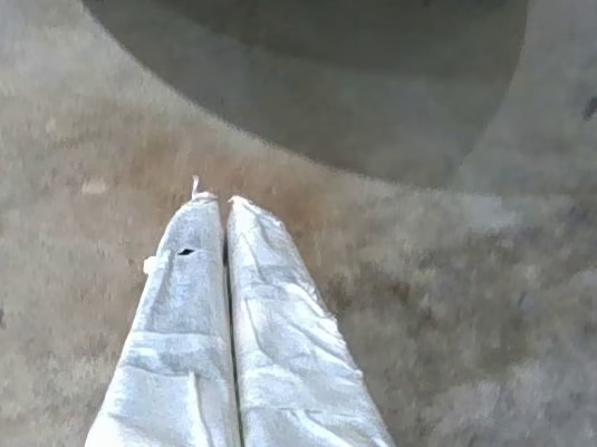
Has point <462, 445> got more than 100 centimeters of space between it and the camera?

nope

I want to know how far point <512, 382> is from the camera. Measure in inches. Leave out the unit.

29.2

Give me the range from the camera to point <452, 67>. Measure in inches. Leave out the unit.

35.6

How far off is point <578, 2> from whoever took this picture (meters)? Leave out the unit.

0.983

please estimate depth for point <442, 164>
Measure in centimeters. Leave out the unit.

84.0

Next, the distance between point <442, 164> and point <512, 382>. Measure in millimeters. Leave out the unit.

244

